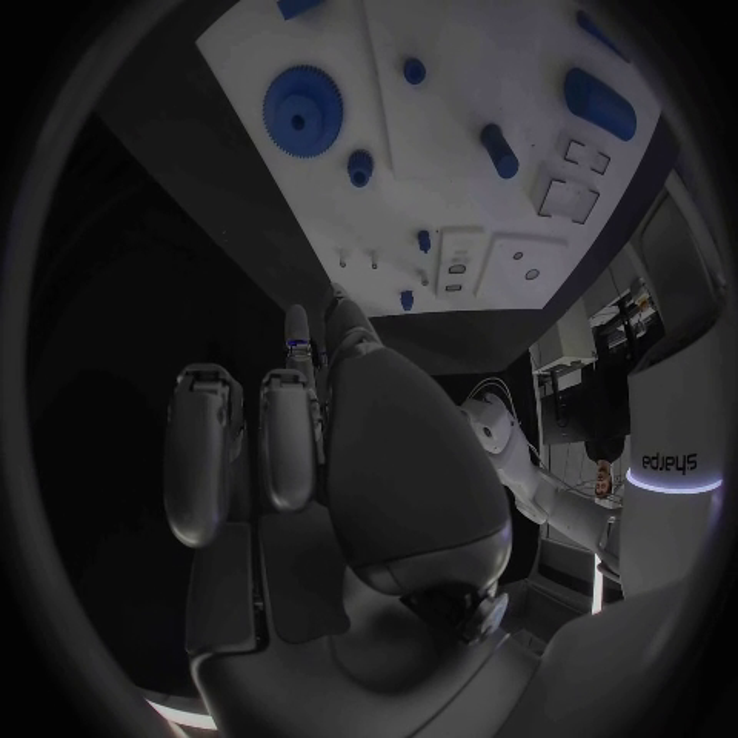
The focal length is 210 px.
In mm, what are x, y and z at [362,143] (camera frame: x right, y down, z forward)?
(0, -148, 135)

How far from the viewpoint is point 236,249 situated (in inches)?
9.43

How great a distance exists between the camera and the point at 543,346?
1.147 meters

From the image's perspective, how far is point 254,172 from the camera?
15.4cm

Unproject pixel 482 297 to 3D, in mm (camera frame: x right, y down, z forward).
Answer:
(194, -90, 298)

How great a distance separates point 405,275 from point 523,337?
0.350m

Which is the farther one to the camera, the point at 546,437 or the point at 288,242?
the point at 546,437

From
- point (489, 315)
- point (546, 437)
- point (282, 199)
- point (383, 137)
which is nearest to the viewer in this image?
point (383, 137)

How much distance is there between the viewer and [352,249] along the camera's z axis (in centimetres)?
24.6

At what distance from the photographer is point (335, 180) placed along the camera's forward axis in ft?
0.544

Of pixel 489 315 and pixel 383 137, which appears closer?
pixel 383 137

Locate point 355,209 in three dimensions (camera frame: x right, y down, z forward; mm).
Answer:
(-7, -132, 195)

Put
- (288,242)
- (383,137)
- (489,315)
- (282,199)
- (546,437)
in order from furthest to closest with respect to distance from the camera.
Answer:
(546,437), (489,315), (288,242), (282,199), (383,137)

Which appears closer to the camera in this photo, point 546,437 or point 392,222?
point 392,222

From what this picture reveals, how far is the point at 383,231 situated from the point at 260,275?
0.644ft

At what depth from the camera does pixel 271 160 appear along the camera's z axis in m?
0.144

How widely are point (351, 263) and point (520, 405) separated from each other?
54.38 inches

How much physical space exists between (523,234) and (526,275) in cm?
6.8

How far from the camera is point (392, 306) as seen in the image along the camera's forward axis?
1.154 ft

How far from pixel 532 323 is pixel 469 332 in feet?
0.477

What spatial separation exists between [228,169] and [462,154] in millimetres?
214

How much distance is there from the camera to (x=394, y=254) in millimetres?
250

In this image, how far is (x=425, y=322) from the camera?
396 mm
